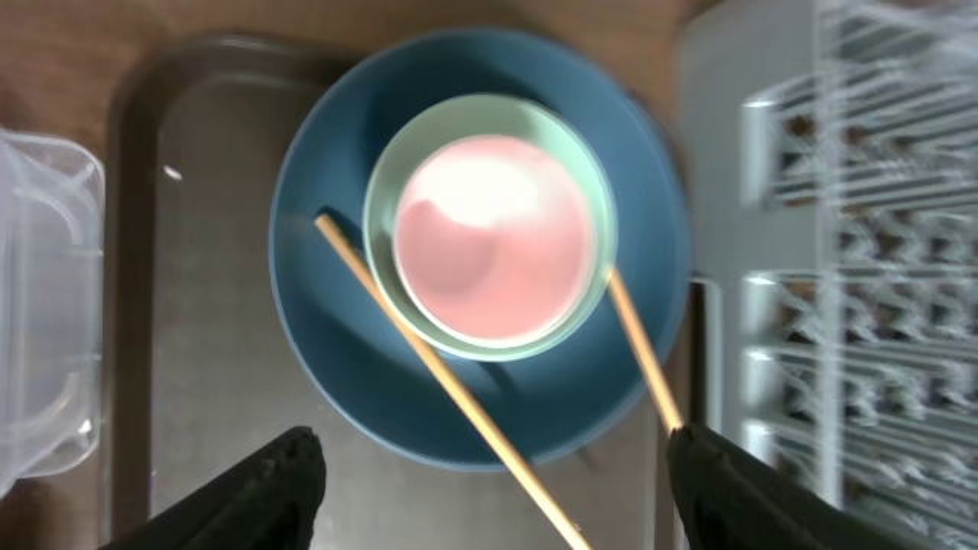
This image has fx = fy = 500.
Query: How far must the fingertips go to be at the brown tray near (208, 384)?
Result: The brown tray is 19.1 cm away.
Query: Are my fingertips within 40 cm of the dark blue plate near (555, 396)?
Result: Yes
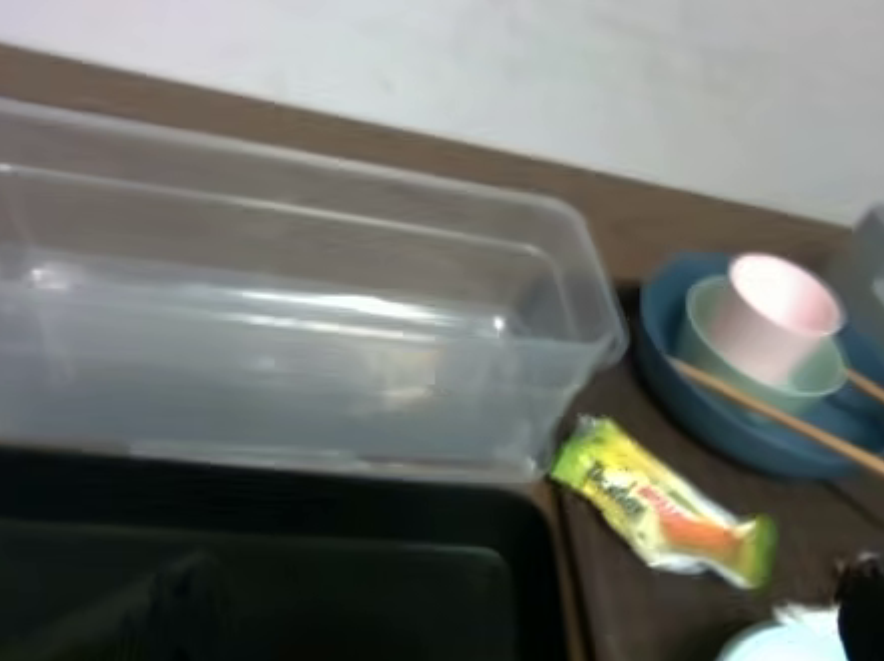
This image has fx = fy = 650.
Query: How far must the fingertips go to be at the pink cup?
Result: The pink cup is 39.1 cm away.
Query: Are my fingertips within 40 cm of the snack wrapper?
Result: Yes
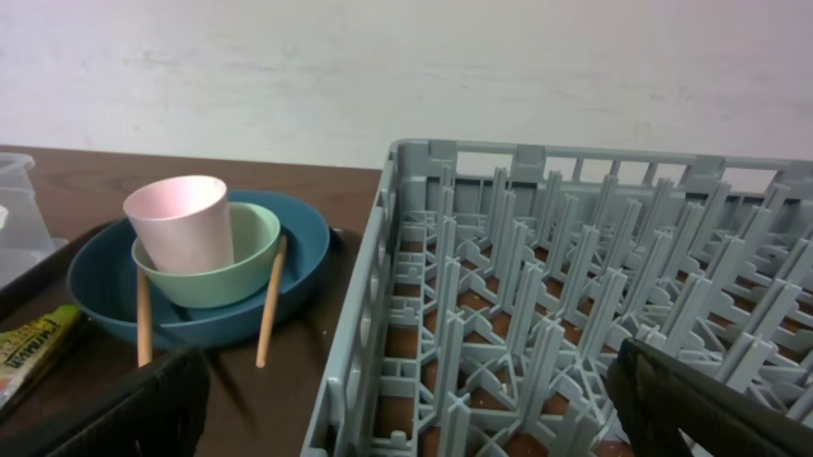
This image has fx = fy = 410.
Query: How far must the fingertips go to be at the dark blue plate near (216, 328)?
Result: The dark blue plate is 22.9 cm away.
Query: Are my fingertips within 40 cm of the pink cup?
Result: Yes
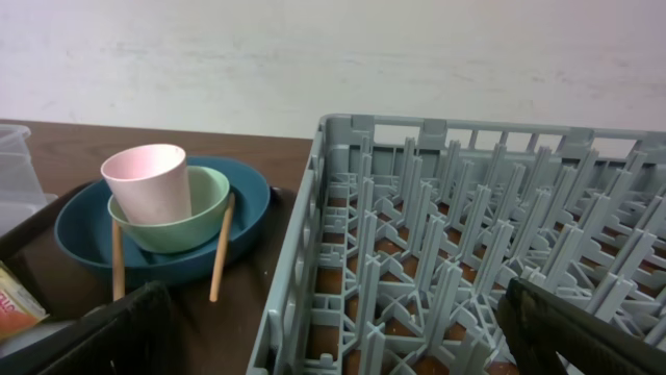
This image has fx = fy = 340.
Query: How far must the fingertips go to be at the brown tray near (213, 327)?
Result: The brown tray is 22.1 cm away.
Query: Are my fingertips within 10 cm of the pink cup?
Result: No
